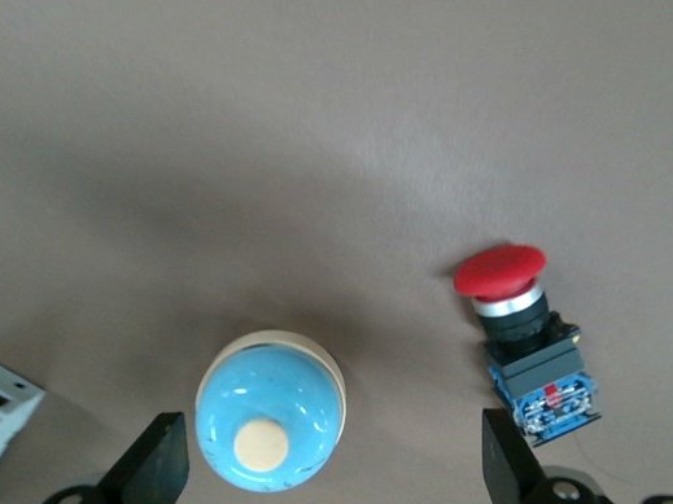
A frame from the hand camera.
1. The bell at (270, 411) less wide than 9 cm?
Yep.
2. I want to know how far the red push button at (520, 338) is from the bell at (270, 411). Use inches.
3.9 in.
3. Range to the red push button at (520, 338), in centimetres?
19.7 cm.
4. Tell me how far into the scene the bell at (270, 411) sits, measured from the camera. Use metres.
0.187 m.
